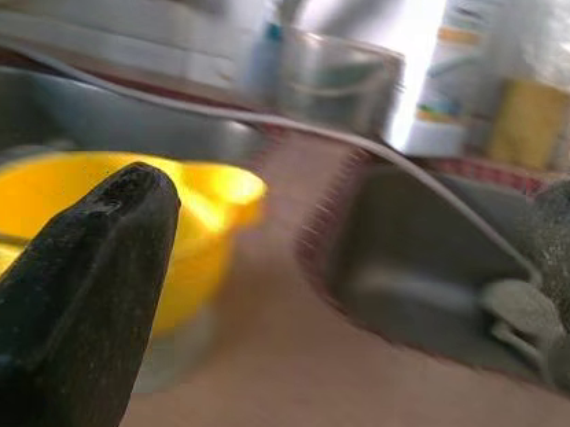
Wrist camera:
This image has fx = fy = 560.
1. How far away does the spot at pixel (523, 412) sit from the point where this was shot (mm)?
About 248 mm from the camera.
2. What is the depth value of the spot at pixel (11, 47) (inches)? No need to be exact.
Approximately 26 in.
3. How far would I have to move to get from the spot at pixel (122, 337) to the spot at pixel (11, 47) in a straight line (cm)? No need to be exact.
That's roughly 71 cm.
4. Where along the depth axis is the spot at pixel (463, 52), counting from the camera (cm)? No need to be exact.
That's 52 cm.
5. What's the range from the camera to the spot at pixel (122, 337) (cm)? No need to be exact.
It's 8 cm away.
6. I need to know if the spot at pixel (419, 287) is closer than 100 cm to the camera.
Yep.
